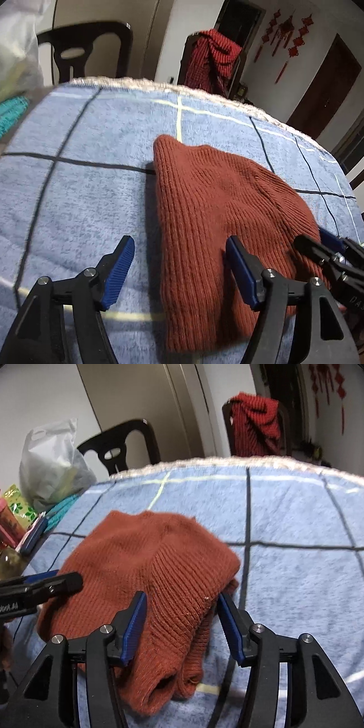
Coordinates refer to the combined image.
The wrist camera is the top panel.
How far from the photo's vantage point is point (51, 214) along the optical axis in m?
0.13

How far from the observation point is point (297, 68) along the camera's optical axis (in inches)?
61.00

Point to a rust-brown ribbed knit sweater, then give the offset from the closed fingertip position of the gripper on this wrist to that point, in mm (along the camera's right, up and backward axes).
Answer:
(218, 207), offset (33, 21, -16)

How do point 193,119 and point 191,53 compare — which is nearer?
point 193,119

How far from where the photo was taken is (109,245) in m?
0.14

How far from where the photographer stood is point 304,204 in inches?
6.90

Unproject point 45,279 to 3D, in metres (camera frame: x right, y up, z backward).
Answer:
(-0.070, -0.048, -0.056)

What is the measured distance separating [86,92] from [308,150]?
568 millimetres

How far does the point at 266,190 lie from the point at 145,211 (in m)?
0.13

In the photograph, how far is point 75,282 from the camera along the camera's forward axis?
0.06 meters

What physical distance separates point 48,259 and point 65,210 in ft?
0.17

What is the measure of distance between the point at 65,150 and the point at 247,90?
322.7 centimetres

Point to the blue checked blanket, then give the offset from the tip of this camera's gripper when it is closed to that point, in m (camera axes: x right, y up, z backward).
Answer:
[75,196], offset (-0.107, 0.029, -0.024)

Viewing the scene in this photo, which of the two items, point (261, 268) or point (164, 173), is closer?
point (261, 268)

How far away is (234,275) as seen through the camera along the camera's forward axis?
0.09 meters

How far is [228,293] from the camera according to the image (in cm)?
9.2

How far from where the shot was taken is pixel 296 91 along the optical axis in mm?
1711

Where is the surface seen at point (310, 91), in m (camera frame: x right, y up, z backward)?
(1.710, 1.246, -1.580)

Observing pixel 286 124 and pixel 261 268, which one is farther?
pixel 286 124
